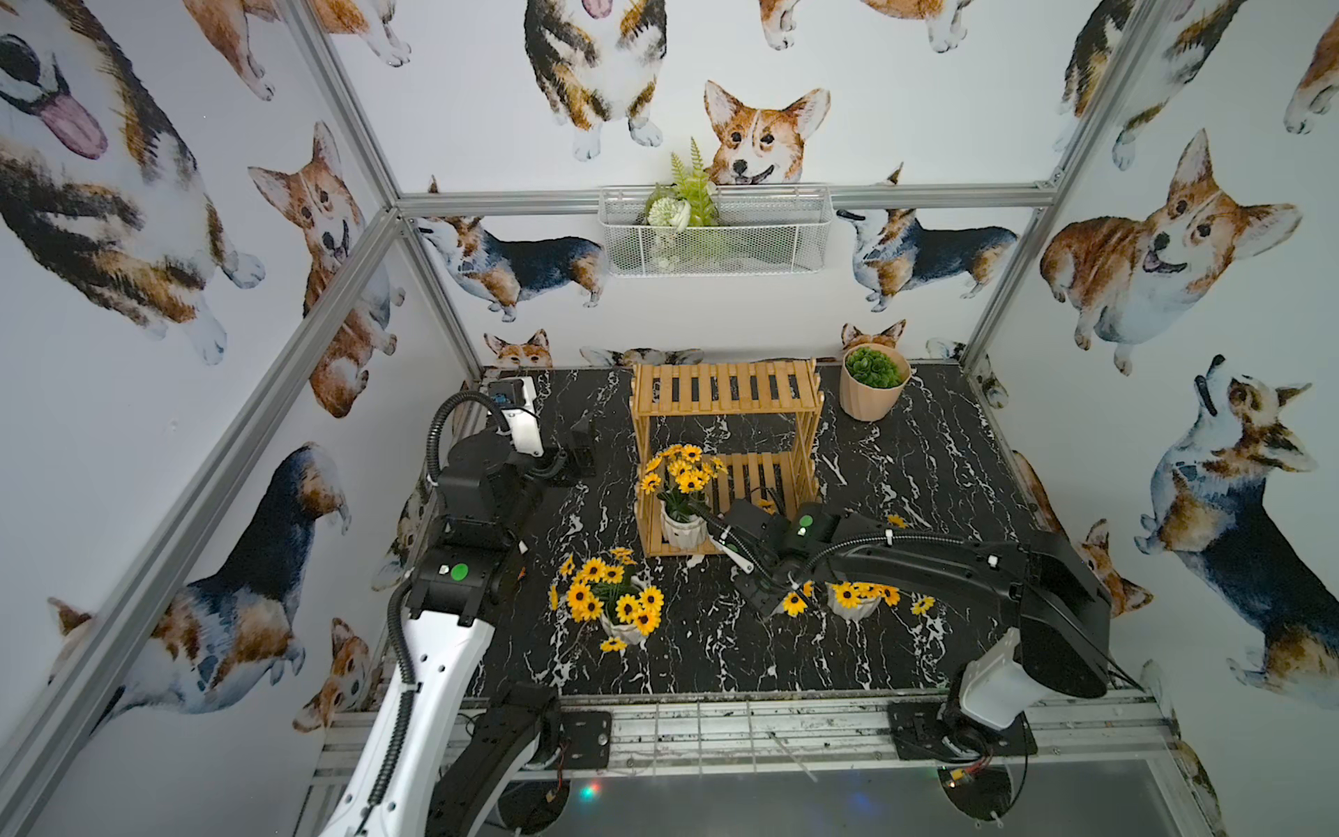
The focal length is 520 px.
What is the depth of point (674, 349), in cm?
126.1
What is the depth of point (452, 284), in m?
1.08
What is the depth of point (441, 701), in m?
0.43
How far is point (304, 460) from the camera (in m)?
0.72
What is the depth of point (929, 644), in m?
0.84
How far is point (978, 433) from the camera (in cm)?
112.1
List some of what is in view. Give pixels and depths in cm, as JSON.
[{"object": "green fern white flower", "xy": [687, 201], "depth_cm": 83.4}, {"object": "aluminium front rail", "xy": [641, 736], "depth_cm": 76.4}, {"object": "tan pot green plant", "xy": [873, 376], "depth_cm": 106.4}]
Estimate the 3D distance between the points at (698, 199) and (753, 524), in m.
0.52
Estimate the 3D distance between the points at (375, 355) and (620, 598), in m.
0.59
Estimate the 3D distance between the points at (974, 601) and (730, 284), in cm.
80.4
